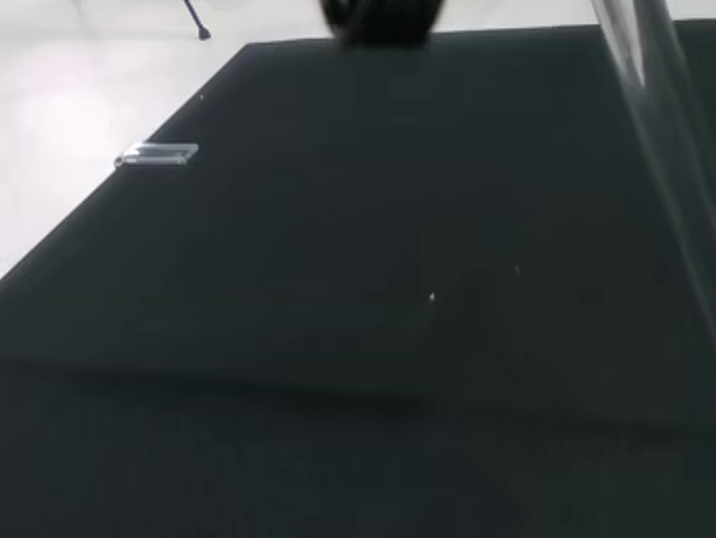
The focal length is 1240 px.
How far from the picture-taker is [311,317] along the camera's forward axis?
0.52m

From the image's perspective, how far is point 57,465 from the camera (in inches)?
18.50

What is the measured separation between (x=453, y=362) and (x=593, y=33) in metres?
0.30

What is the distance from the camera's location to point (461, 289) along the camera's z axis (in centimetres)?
51.7

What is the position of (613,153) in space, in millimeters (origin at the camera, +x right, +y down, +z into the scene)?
(119, -54, 587)

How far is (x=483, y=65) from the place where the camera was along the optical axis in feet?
2.29

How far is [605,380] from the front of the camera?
451 millimetres

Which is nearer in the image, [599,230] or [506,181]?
[599,230]

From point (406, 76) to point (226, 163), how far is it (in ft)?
0.40

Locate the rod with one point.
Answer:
[708, 232]

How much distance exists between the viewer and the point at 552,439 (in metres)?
0.43

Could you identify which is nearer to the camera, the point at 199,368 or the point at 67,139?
the point at 199,368

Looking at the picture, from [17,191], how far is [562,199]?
2.02 meters

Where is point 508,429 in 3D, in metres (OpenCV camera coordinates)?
(0.053, 0.056, 0.439)

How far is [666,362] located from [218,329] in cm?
18.6

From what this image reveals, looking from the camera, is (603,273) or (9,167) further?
(9,167)

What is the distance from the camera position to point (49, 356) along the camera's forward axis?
0.54 m

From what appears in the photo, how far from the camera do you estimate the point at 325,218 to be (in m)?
0.59
